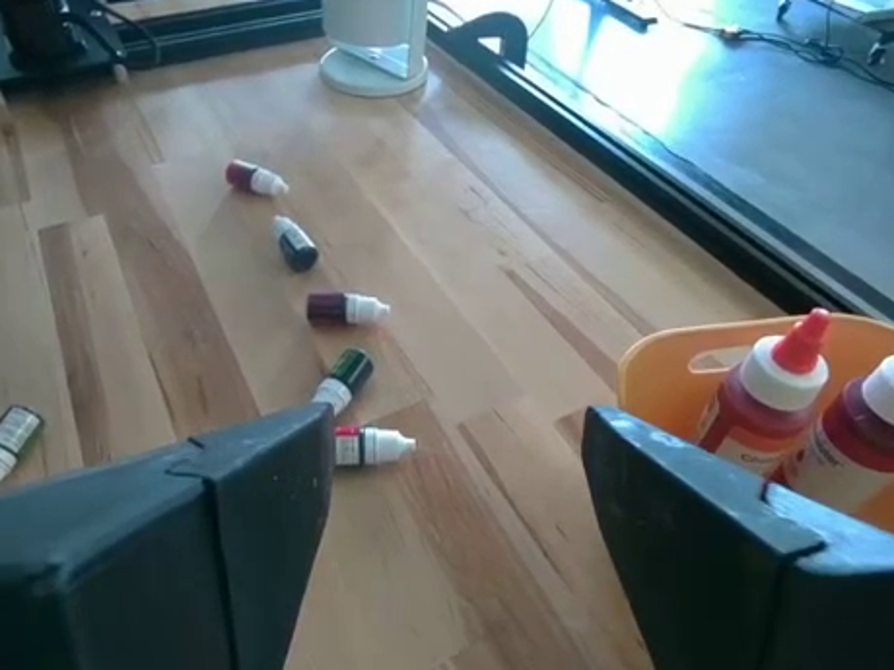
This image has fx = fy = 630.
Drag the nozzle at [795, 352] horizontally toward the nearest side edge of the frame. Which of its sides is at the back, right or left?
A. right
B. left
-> B. left
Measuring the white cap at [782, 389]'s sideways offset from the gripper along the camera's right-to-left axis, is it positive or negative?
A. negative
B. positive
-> A. negative
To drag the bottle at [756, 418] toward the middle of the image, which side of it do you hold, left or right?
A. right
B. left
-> B. left
